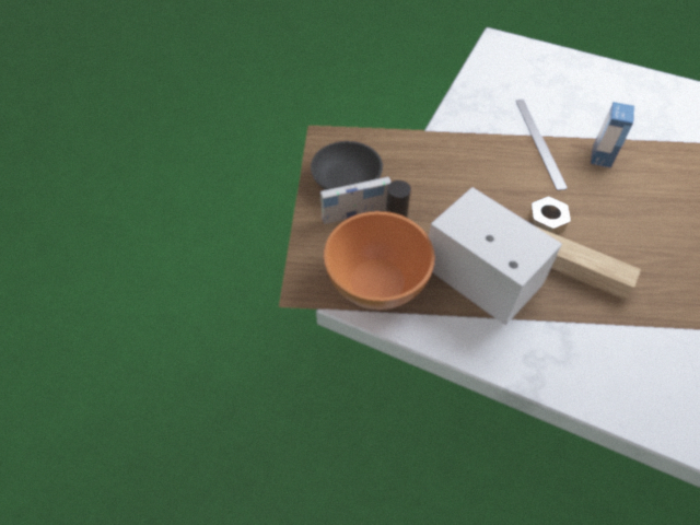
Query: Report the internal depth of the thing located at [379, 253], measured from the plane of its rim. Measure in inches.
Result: 1.9 inches.
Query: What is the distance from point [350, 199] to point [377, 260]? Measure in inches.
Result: 3.0 inches.
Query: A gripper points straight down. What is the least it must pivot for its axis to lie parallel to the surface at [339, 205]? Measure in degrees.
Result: 0 degrees.
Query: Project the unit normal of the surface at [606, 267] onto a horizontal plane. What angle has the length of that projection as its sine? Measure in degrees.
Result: 0 degrees.
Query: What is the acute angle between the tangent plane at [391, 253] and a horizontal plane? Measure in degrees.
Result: 49 degrees.
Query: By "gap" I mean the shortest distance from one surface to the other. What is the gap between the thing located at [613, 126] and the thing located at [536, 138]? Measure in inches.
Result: 1.8 inches.
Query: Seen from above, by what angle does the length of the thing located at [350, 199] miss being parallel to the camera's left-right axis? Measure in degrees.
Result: 16 degrees.
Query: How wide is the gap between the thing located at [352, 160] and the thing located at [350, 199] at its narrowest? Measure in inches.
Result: 0.4 inches.
